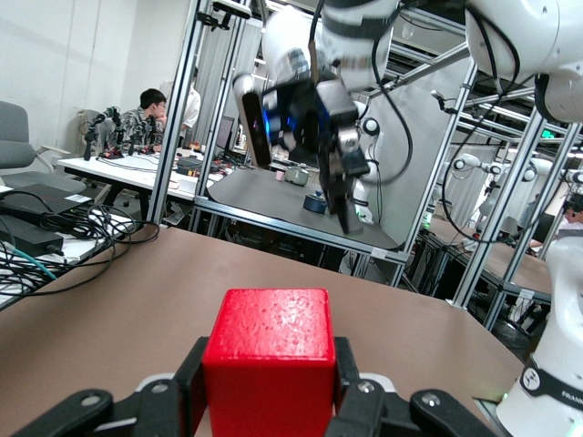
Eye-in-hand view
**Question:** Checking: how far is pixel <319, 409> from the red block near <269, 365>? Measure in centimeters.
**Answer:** 3 cm

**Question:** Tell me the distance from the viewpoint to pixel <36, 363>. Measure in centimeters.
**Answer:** 51 cm

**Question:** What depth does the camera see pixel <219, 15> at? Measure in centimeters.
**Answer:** 109 cm

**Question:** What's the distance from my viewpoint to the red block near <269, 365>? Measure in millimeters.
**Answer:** 127 mm

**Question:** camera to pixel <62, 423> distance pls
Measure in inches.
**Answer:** 4 in

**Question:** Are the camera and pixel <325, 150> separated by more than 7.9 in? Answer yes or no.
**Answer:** Yes

